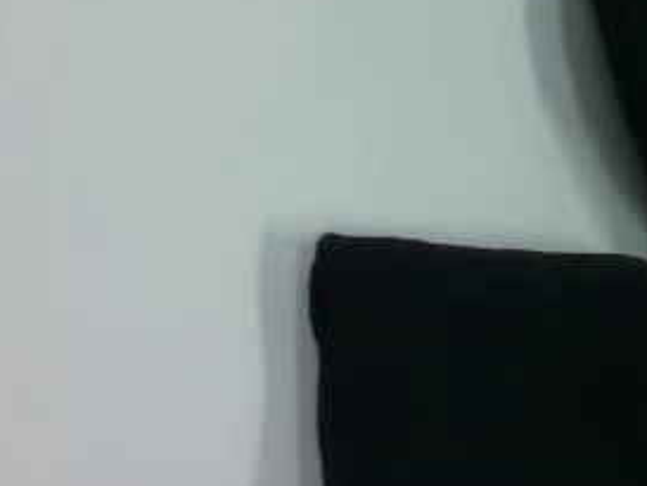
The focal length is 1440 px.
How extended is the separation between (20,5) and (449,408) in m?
0.096

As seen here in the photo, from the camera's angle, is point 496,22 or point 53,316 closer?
point 53,316

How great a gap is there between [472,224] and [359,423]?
0.047m

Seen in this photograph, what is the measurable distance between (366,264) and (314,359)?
0.018 m

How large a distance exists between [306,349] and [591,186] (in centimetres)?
7.3

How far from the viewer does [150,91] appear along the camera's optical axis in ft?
0.781

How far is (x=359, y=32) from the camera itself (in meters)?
0.263

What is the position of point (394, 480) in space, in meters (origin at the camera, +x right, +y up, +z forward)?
(0.011, -0.037, 0.227)

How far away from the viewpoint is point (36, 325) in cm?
21.3

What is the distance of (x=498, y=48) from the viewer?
0.907 feet

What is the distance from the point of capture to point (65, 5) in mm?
238

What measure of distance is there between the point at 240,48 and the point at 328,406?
0.065 m

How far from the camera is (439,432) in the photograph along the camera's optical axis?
23.4cm

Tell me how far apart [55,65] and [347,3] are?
5.9cm

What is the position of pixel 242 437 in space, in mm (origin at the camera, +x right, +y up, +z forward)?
(-12, -29, 221)

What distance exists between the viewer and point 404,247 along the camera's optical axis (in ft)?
0.796

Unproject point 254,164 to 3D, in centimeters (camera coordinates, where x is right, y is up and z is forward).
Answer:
(-1.2, 1.3, 24.1)

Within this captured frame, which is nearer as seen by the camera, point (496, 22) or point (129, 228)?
point (129, 228)

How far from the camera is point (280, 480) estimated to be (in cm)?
22.1

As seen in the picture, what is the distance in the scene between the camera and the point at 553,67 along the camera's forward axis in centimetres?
28.1
